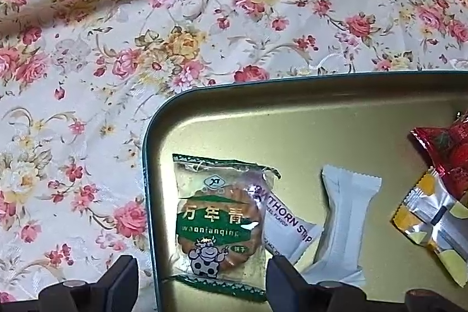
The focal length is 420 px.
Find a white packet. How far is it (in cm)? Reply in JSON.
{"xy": [289, 236], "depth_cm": 25.3}
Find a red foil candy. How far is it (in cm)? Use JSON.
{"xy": [459, 150], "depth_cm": 26.3}
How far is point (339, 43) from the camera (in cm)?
31.3
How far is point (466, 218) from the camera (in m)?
0.255
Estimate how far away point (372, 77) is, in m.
0.273
